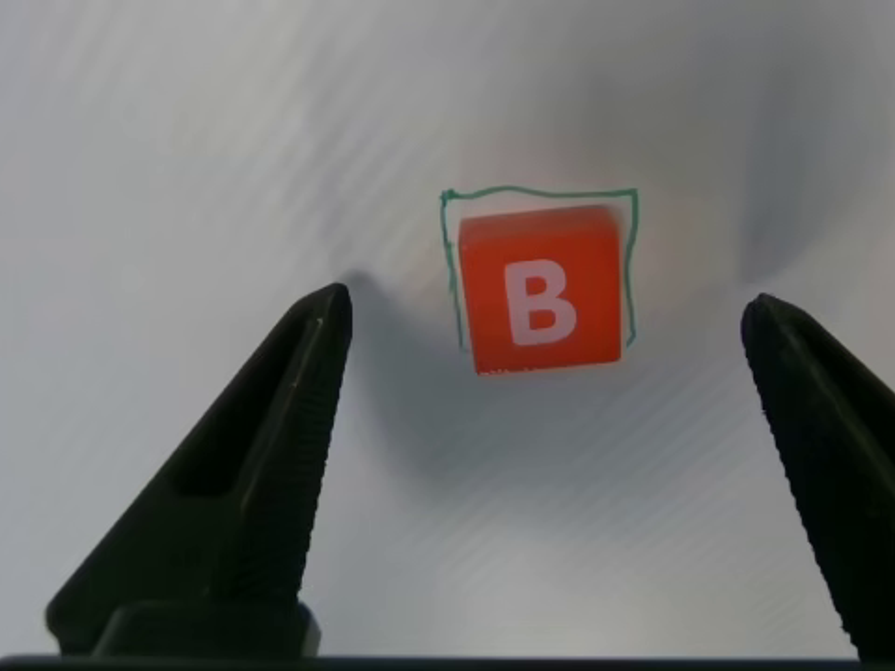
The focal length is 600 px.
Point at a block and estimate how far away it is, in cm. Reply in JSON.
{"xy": [537, 258], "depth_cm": 11.2}
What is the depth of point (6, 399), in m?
0.14
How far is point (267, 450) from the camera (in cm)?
8.3
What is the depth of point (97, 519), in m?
0.16
